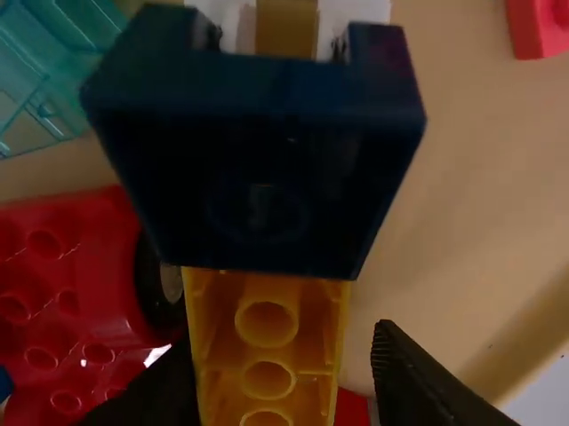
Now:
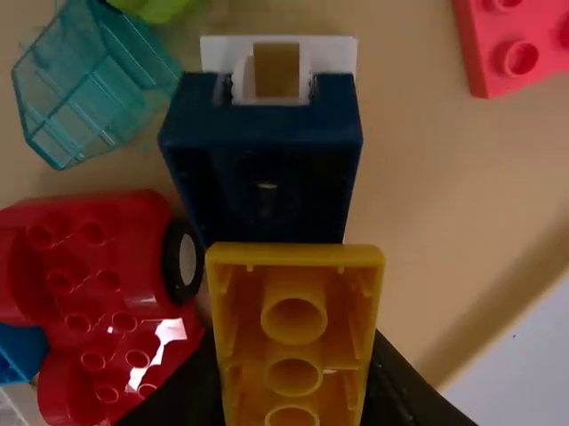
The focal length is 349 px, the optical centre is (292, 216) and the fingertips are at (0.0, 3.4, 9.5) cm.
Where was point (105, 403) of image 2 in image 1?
out of view
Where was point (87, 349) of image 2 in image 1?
[57, 388]
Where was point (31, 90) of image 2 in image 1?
out of view
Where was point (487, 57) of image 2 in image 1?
[546, 4]
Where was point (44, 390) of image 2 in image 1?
out of view
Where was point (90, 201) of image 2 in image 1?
[39, 205]
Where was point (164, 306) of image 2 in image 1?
[142, 333]
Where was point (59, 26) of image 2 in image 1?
out of view
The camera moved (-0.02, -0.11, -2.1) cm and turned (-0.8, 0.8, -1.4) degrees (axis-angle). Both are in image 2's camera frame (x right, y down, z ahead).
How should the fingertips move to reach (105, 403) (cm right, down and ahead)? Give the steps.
Same point in image 1: out of view, so can't triangulate
Estimated depth ~ 12.7 cm
Right of the camera = (x - centre x) * depth / focal length = (105 - 292) * 12.7 / 349 = -6.8 cm
Down from the camera = (y - centre y) * depth / focal length = (403 - 216) * 12.7 / 349 = 6.8 cm
Offset = (right, down, depth) - fingertips = (-6.8, 6.8, 12.7) - (0.0, 3.4, 9.5) = (-6.8, 3.4, 3.2) cm
If I closed now, would that point be between the fingertips? no
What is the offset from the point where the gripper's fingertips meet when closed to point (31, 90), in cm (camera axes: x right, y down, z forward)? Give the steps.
Same point in image 1: out of view, so can't triangulate
Estimated depth ~ 8.4 cm
Right of the camera = (x - centre x) * depth / focal length = (31 - 292) * 8.4 / 349 = -6.3 cm
Down from the camera = (y - centre y) * depth / focal length = (90 - 216) * 8.4 / 349 = -3.0 cm
Offset = (right, down, depth) - fingertips = (-6.3, -3.0, 8.4) - (0.0, 3.4, 9.5) = (-6.3, -6.4, -1.1) cm
If I closed now, would that point be between the fingertips? no
